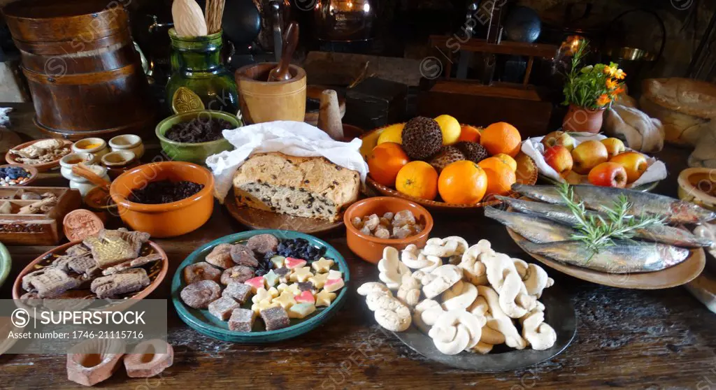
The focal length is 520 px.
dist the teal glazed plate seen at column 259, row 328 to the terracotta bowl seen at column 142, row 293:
16.4 cm
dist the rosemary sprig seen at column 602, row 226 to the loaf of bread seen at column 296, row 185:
48.3 cm
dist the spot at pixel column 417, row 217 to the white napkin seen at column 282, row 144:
28.1 cm
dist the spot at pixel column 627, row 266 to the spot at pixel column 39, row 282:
80.5 cm
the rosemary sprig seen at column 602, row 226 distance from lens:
76.4 cm
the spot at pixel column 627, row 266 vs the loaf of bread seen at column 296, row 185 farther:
The loaf of bread seen at column 296, row 185
